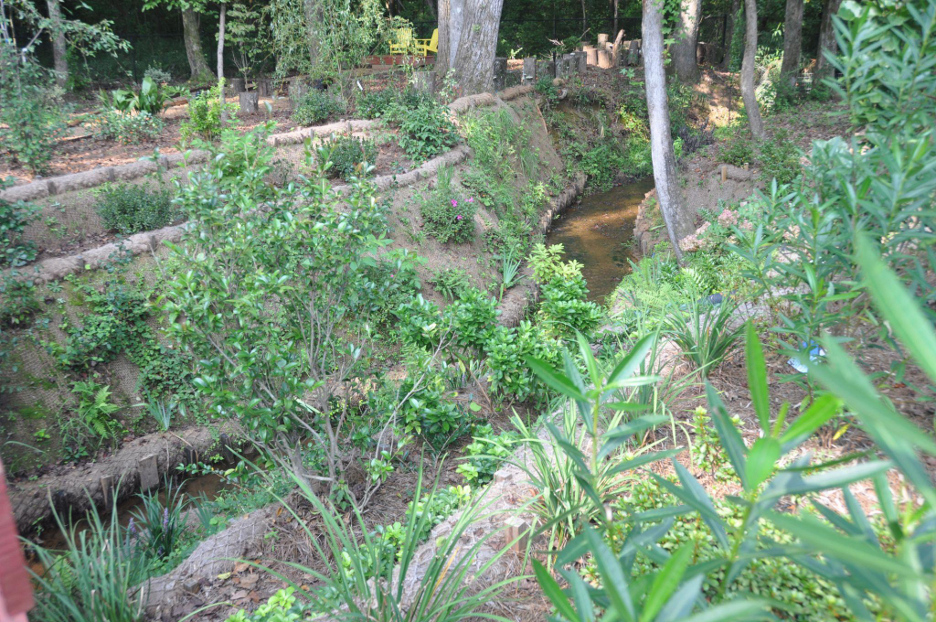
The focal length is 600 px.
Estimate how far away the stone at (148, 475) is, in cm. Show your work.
Edge pixels: (147, 455), (150, 490)
Physical size ≈ 28.8 cm
Size in pixels = √((150 − 147)² + (490 − 455)²) = 35 px
Distance from the camera = focal length × physical size ÷ size in pixels = 600 × 28.8 ÷ 35 = 493.7 cm
